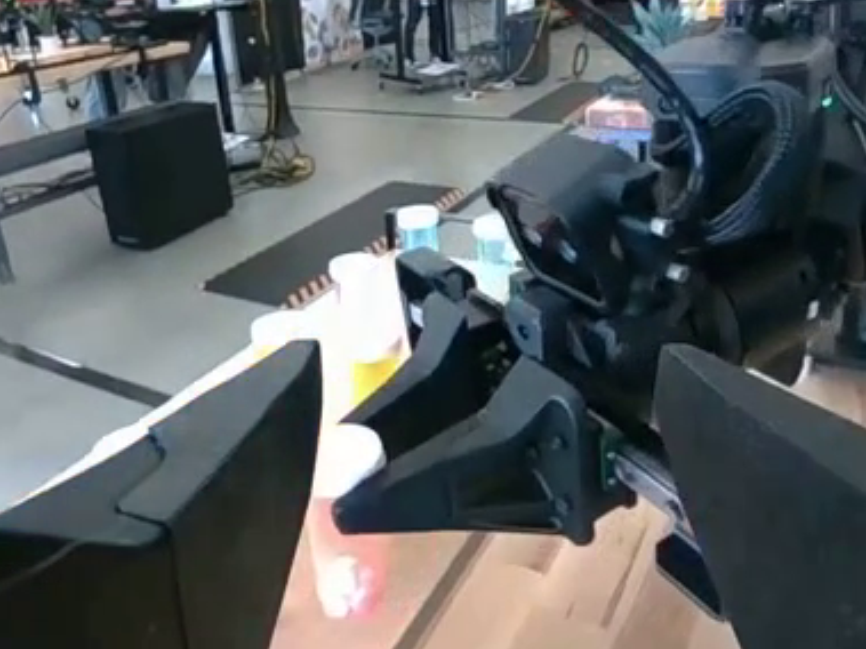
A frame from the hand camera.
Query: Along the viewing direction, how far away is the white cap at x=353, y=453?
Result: 23.0 centimetres
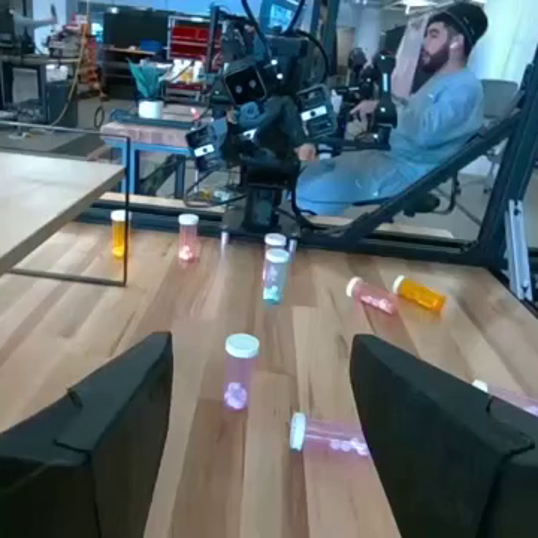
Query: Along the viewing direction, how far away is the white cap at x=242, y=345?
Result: 37.9 centimetres
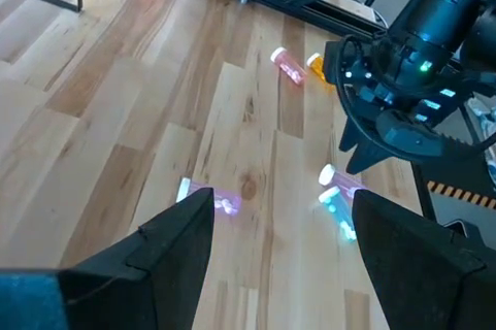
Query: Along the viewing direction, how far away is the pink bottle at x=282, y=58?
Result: 52.1 centimetres
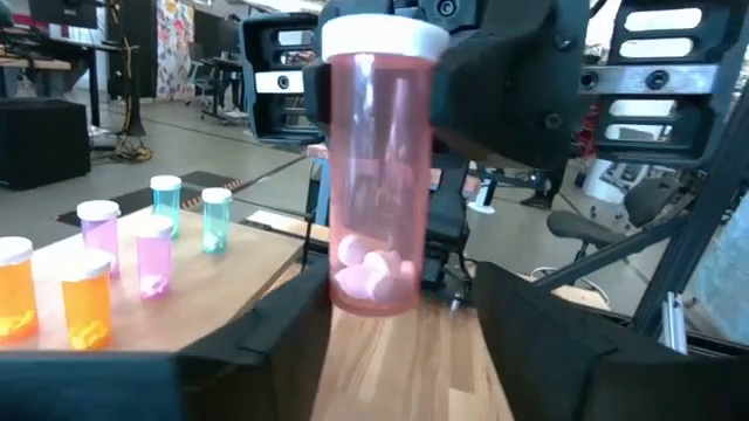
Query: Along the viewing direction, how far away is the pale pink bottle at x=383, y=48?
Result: 7.9 centimetres
